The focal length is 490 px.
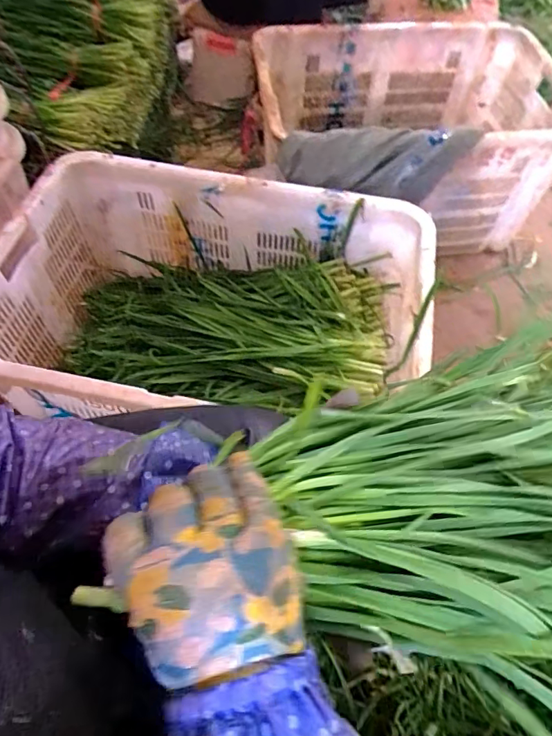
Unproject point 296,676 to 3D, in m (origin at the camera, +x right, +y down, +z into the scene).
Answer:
(0.010, 0.150, 0.238)

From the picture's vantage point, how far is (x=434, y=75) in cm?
119.3

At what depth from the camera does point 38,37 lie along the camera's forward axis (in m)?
1.055

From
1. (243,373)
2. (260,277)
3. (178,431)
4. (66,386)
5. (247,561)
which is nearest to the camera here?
(247,561)

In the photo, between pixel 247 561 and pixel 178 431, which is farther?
pixel 178 431

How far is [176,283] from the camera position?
93.8cm

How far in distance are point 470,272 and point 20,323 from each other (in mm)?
970

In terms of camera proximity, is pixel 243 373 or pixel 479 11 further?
pixel 479 11

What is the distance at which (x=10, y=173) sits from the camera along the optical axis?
0.838m

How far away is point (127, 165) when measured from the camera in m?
0.833

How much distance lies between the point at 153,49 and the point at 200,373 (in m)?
0.891

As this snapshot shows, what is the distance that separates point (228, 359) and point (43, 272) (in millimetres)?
358

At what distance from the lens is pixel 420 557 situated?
0.299 m

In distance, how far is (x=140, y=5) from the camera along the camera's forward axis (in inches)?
46.39

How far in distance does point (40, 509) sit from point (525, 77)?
1346 mm

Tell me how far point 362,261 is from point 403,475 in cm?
63.8

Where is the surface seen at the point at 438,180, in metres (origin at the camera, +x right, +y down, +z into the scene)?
(0.317, -0.366, 0.959)

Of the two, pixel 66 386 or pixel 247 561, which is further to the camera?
pixel 66 386

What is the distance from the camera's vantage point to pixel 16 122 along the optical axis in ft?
2.892

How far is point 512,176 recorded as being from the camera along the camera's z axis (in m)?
0.993

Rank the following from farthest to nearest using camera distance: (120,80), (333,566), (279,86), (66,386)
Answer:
(279,86)
(120,80)
(66,386)
(333,566)

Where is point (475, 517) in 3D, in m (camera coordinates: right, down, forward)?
(0.135, 0.102, 0.333)

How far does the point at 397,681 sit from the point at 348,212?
71.4 cm
